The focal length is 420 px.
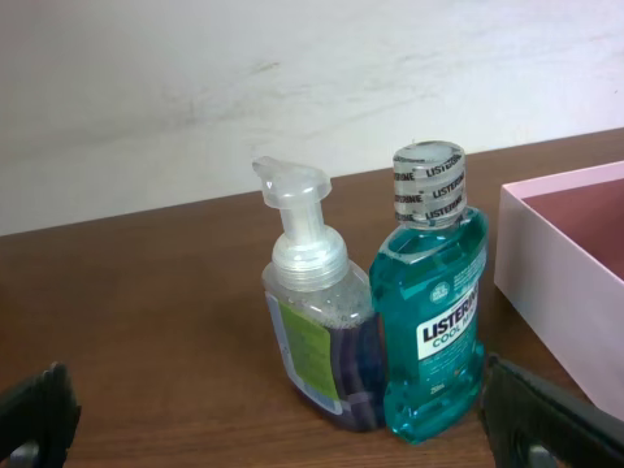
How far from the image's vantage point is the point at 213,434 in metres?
0.281

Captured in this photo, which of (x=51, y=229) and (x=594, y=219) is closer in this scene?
(x=594, y=219)

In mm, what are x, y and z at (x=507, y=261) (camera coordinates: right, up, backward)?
(151, -22, -339)

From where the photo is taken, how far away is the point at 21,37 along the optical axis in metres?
0.510

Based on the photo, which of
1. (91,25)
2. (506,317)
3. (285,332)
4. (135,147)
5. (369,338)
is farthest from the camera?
(135,147)

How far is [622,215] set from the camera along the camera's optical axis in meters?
0.346

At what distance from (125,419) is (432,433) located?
0.708ft

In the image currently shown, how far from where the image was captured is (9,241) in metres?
0.621

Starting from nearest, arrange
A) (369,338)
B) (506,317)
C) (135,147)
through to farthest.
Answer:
(369,338), (506,317), (135,147)

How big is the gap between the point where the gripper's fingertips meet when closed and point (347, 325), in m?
0.131

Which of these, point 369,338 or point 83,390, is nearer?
point 369,338

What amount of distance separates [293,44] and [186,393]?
0.428m

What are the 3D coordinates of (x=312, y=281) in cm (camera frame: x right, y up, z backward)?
(0.0, -2.5, -22.7)

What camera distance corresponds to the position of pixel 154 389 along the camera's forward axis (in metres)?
0.325

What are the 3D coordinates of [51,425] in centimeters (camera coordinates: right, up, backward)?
(-5.3, -3.9, -8.1)

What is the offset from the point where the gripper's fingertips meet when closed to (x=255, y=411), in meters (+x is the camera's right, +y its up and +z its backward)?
(-0.032, -0.091, -0.198)

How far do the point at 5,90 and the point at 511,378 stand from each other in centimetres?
67.8

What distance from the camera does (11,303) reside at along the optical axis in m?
0.468

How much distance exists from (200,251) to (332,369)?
0.304 meters

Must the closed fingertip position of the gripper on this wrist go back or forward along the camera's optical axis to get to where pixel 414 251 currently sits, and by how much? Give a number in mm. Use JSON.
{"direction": "forward", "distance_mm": 107}

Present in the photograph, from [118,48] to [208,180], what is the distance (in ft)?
0.677

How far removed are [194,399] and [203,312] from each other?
10.3 cm

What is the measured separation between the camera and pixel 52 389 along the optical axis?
82 mm

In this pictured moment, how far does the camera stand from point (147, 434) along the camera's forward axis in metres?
0.288

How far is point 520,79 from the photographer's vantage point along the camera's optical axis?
1.867 feet

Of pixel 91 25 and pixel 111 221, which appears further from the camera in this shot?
pixel 111 221

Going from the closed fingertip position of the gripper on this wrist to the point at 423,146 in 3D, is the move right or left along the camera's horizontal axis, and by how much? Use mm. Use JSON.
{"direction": "right", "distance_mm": 60}
